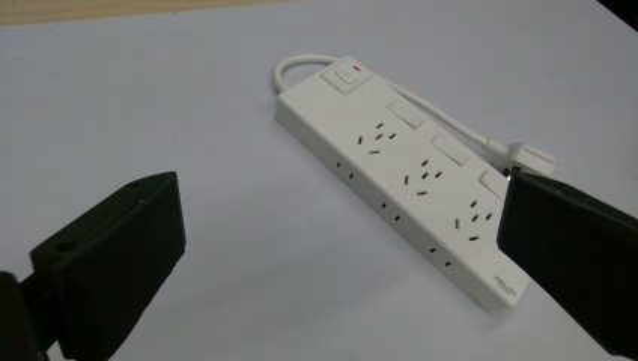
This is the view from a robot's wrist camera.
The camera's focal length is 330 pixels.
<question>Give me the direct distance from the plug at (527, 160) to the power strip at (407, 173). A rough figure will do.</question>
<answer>100 millimeters</answer>
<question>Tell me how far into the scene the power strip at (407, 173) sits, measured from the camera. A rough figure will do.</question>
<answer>233 millimeters</answer>
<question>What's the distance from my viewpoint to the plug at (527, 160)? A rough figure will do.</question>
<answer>250 millimeters</answer>
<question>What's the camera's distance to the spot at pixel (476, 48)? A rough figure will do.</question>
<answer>369 millimeters</answer>
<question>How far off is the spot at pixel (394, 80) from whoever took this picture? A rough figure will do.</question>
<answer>315 millimeters</answer>
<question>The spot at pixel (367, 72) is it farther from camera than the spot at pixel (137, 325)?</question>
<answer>Yes</answer>
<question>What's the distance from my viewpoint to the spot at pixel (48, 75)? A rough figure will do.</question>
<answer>251 millimeters</answer>
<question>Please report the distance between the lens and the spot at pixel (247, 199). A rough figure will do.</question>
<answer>228 millimeters</answer>
